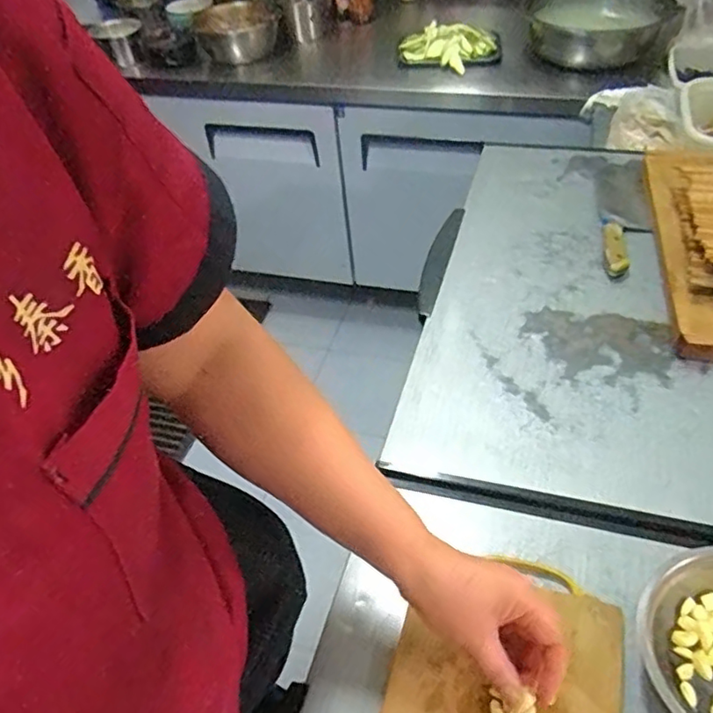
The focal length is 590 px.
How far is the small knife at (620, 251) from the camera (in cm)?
83.5
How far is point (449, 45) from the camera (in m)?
1.457
